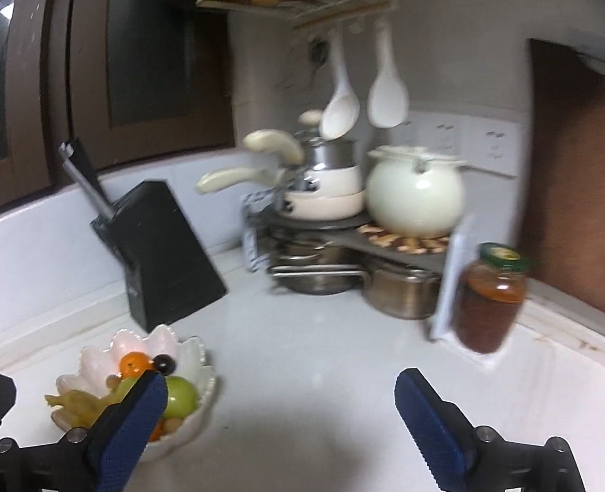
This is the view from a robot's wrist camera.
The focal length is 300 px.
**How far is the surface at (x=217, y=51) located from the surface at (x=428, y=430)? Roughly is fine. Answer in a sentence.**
Taking depth into account, the surface at (x=217, y=51) and the surface at (x=428, y=430) are 28 inches apart.

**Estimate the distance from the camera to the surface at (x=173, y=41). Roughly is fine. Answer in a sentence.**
The distance from the camera to the surface at (x=173, y=41) is 19 inches.

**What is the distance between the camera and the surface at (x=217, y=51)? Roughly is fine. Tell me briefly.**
The surface at (x=217, y=51) is at a depth of 22 inches.

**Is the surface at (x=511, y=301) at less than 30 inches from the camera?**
yes

